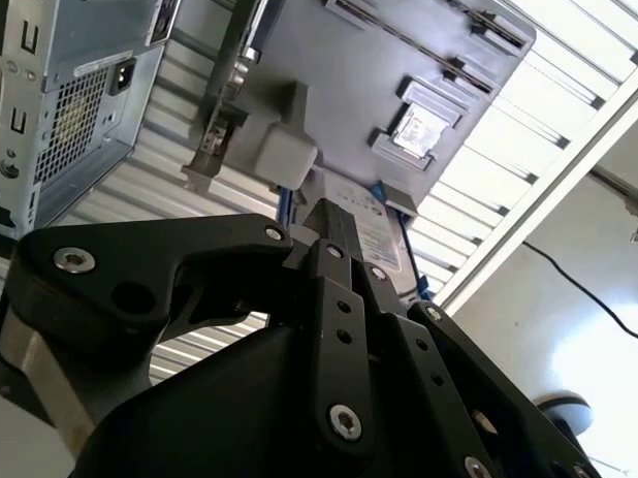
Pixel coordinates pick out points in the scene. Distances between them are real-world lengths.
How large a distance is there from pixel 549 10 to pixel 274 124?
248 millimetres

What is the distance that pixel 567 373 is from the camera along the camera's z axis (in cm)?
177.7

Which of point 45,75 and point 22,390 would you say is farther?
point 45,75

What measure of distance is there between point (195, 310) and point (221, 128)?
0.225m

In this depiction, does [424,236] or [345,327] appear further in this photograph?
[424,236]

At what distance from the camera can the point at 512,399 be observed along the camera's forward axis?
9.2 centimetres

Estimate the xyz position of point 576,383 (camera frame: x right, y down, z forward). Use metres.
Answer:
(1.147, 0.644, 1.818)

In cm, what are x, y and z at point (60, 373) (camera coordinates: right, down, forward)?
(-4.1, 2.1, 6.4)

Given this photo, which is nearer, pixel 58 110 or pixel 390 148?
pixel 58 110

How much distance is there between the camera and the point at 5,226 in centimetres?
21.0

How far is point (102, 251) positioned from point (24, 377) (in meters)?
0.027

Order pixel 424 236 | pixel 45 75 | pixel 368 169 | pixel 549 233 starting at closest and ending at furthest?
pixel 45 75 < pixel 368 169 < pixel 424 236 < pixel 549 233

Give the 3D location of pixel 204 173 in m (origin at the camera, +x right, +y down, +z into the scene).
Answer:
(-0.069, -0.039, 0.246)

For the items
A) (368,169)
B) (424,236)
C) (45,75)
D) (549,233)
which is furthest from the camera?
(549,233)

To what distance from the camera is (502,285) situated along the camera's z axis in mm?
1513

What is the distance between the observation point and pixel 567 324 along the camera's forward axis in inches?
64.13

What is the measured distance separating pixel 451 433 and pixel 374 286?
5.3 cm

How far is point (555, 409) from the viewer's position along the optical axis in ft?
6.070

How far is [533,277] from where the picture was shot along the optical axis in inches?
58.90

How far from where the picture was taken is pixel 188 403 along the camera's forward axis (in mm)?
61

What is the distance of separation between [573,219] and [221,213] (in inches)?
53.13

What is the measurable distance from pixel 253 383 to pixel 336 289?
0.111ft

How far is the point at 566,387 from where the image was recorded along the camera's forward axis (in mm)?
1824
